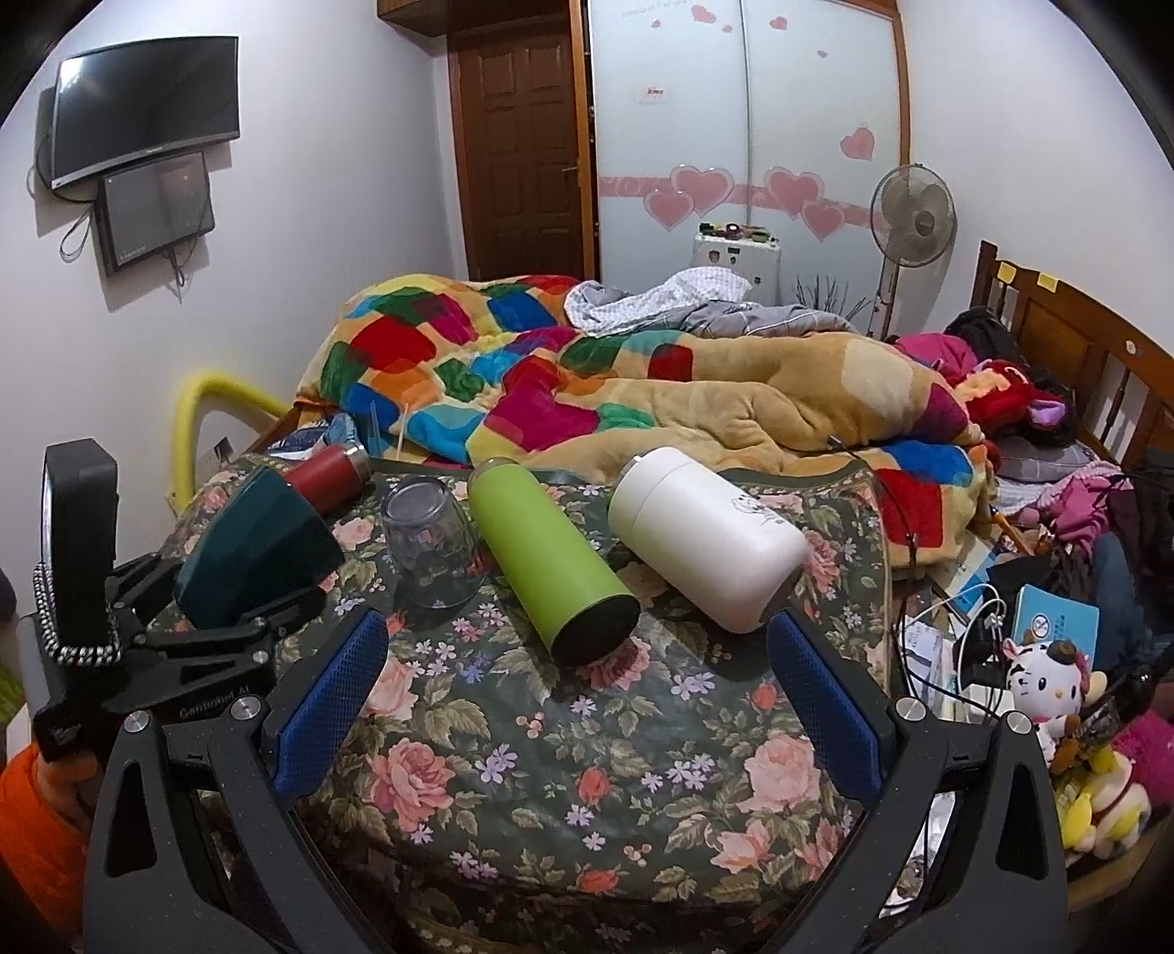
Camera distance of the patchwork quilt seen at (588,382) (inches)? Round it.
Roughly 30 inches from the viewpoint.
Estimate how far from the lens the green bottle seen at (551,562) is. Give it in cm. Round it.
It's about 29 centimeters away.
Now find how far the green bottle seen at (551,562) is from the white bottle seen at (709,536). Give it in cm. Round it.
It's about 10 centimeters.
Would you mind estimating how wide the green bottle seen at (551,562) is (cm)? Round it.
6 centimeters, roughly.
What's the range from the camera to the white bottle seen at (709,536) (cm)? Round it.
I'd say 27 centimeters.
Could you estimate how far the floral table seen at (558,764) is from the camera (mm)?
237 millimeters or so.
